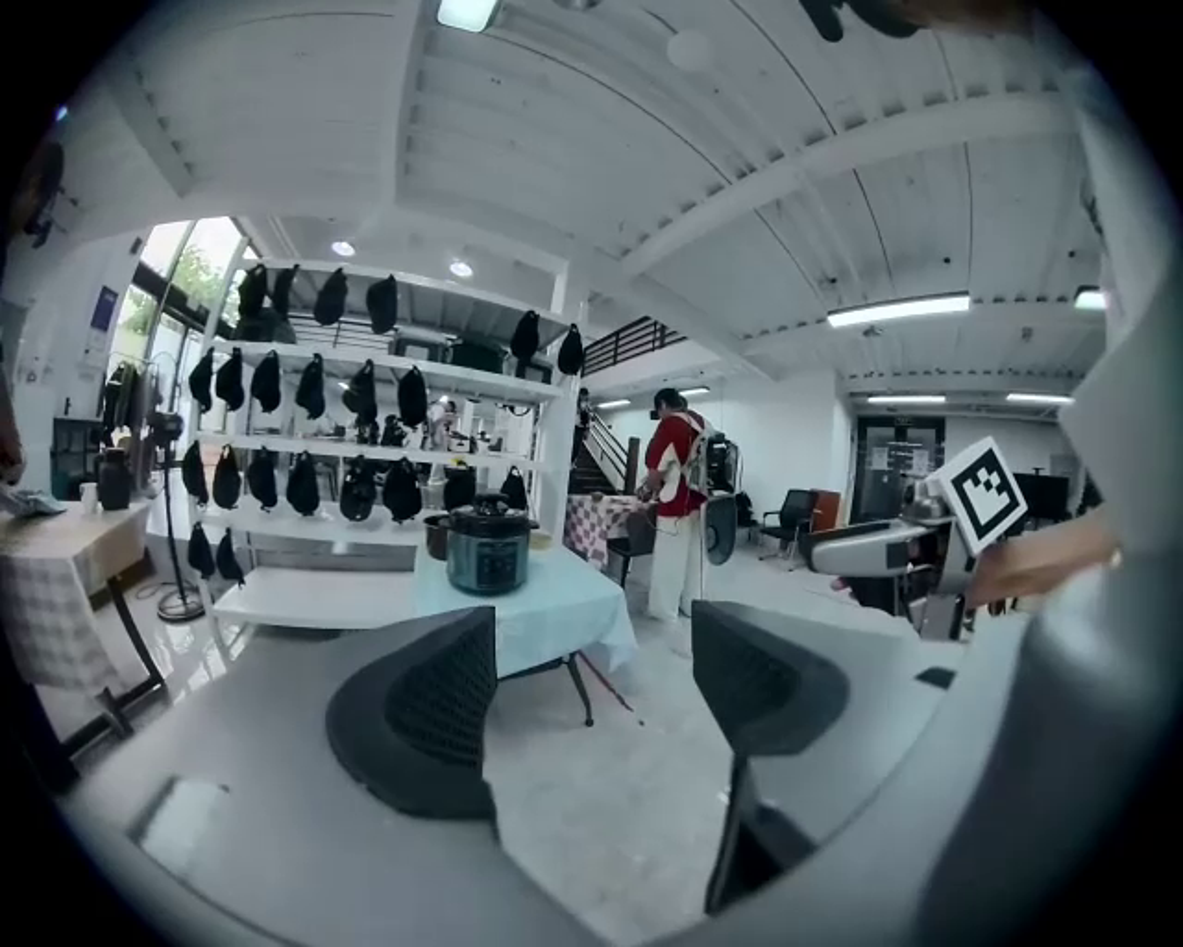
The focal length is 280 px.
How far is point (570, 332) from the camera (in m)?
1.484
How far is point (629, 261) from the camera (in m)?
2.109
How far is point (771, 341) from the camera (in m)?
2.996
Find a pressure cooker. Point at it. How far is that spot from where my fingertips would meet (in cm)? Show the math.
Where the fingertips would meet: at (614, 599), depth ≈ 11.0 cm
Pressure cooker: at (487, 533), depth ≈ 72.5 cm
Ahead = object depth - fingertip depth = 72.5 - 11.0 = 61.5 cm
Right of the fingertips ≈ -30.4 cm
Down from the fingertips ≈ 11.9 cm
Straight-line distance = √(ahead² + right² + down²) = √(61.5² + (-30.4)² + 11.9²) = 69.6 cm
